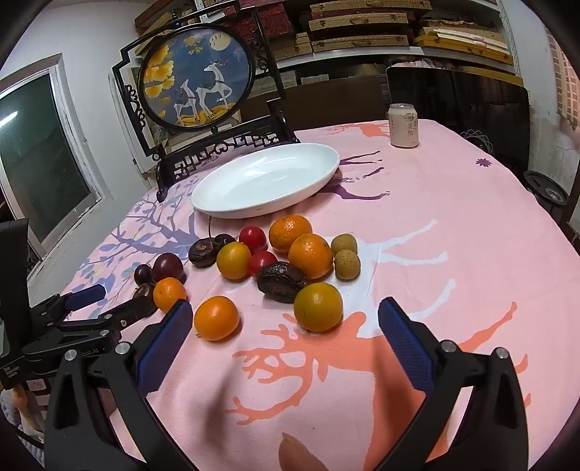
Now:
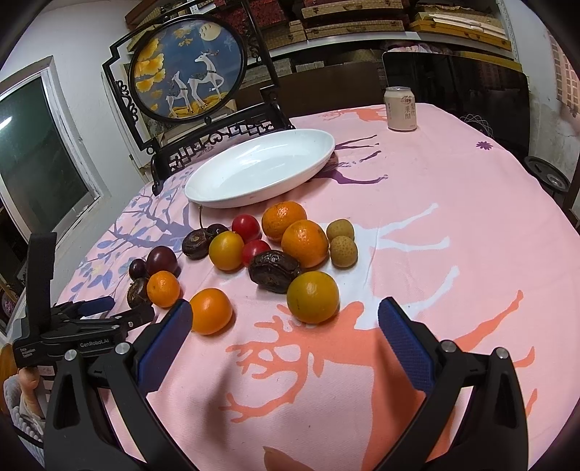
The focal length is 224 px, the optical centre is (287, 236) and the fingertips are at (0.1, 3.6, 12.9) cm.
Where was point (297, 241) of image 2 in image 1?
[303, 253]
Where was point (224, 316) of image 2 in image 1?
[231, 323]
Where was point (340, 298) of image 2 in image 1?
[343, 308]
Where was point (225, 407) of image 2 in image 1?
[231, 410]
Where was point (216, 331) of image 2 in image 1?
[223, 337]
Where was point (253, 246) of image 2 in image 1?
[261, 257]
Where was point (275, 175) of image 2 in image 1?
[281, 188]
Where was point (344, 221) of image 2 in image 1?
[348, 236]
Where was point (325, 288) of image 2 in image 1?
[330, 297]
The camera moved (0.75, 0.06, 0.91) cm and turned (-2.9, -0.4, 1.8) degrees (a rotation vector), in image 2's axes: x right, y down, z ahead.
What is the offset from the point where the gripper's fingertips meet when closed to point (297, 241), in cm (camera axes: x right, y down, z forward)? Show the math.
Match in image 1: (303, 253)
Lens distortion: small
Without the rotation = (303, 253) rotated by (2.9, 0.4, -1.8) degrees = (305, 241)
Parallax in x = 305 - 297 = 8 px, too small to triangulate
Depth by eye ~ 17.9 cm
Right of the camera = (x - centre x) * depth / focal length = (297 - 287) * 17.9 / 224 = 0.8 cm
Down from the camera = (y - centre y) * depth / focal length = (241 - 236) * 17.9 / 224 = 0.4 cm
Offset = (right, down, depth) - fingertips = (0.8, 0.4, 17.9) - (0.1, 3.6, 12.9) = (0.7, -3.2, 5.0) cm
Between the fingers? no
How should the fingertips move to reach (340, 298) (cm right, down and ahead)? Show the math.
Match in image 1: (343, 308)
Lens distortion: small
Without the rotation = (343, 308) rotated by (2.9, 0.4, -1.8) degrees = (346, 294)
Parallax in x = 346 - 340 = 6 px, too small to triangulate
Depth by eye ~ 16.3 cm
Right of the camera ~ 4.1 cm
Down from the camera ~ 4.7 cm
Offset = (right, down, depth) - fingertips = (4.1, 4.7, 16.3) - (0.1, 3.6, 12.9) = (4.0, 1.1, 3.4) cm
Between the fingers? no
